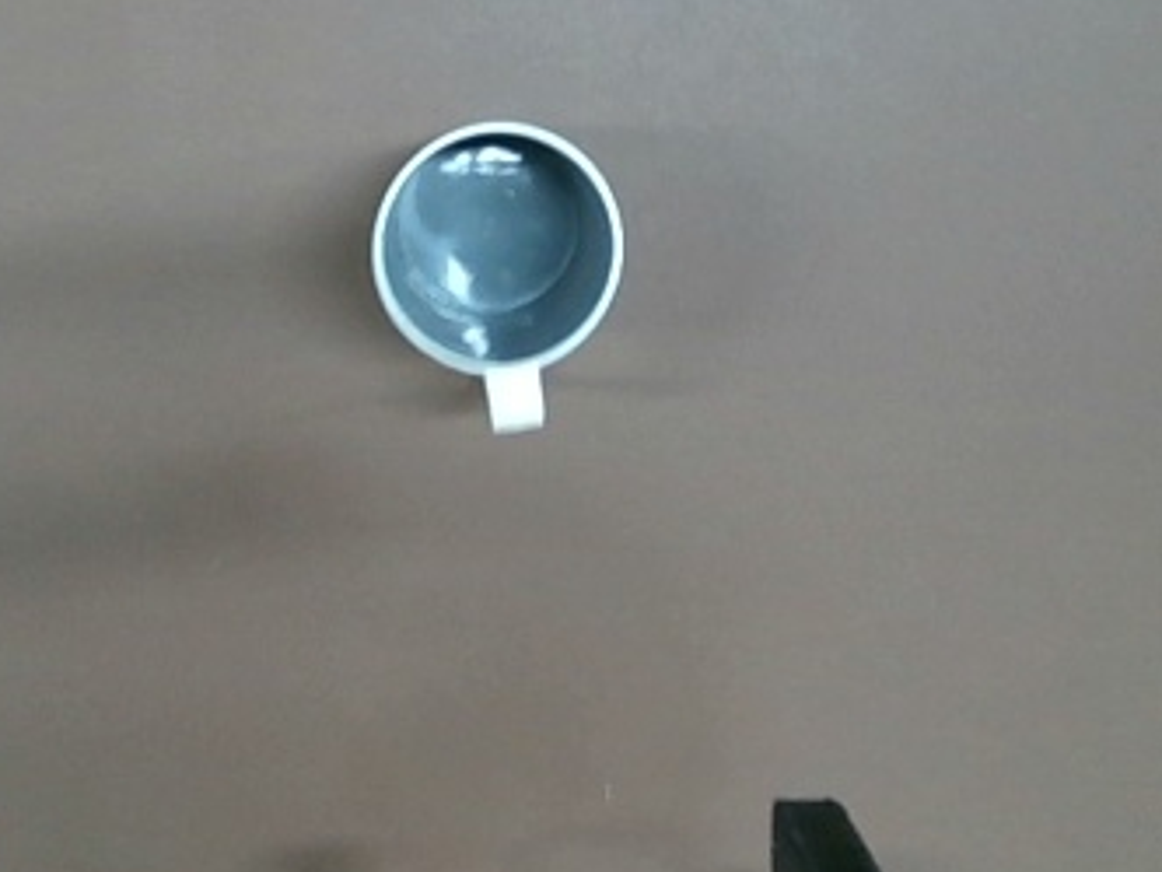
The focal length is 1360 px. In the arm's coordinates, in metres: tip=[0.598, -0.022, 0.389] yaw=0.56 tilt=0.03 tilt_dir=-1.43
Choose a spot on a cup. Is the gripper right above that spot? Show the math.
Cup: pixel (498, 243)
Going straight down, the gripper lands at: (438, 361)
Gap right in the picture ≈ 0.023 m
Gap up in the picture ≈ 0.041 m
Picture right, in the arm's axes = (cos(yaw), sin(yaw)) = (cos(0.56), sin(0.56)) = (0.847, 0.531)
Picture up, in the arm's axes = (-sin(yaw), cos(yaw)) = (-0.531, 0.847)
Move = gap right × picture right + gap up × picture up = 0.023 × (0.847, 0.531) + 0.041 × (-0.531, 0.847) = (-0.002, 0.047) m
New position = tip + move = (0.598, -0.022) + (-0.002, 0.047) = (0.596, 0.025) m
Distance to move = √((-0.002)² + 0.047²) = 0.047 m
Lined up (within 0.02 m)? 0.047 ≥ 0.02, so no
